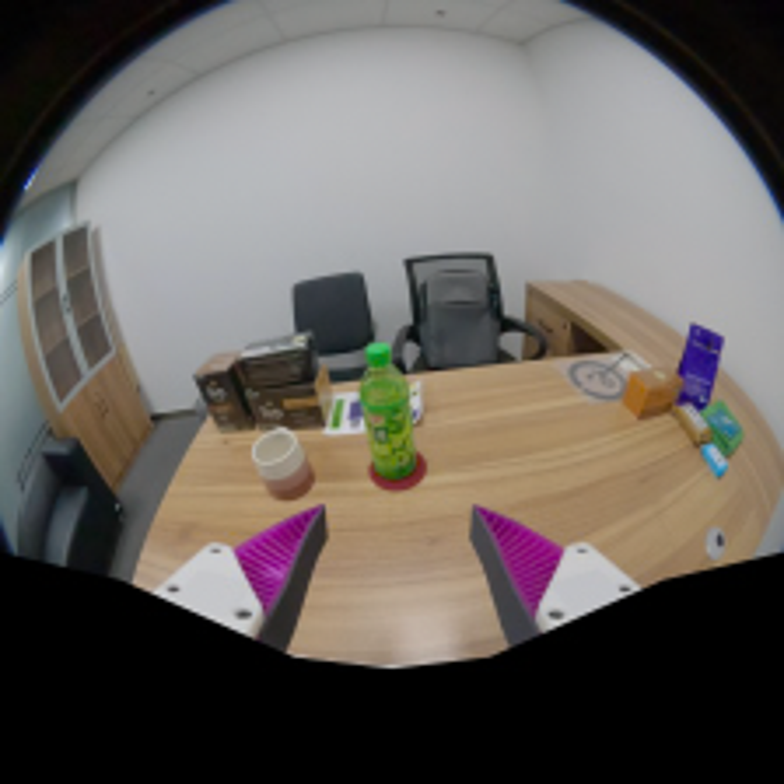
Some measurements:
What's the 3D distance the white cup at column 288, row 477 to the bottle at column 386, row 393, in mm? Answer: 190 mm.
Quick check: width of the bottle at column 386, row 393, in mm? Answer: 53 mm.
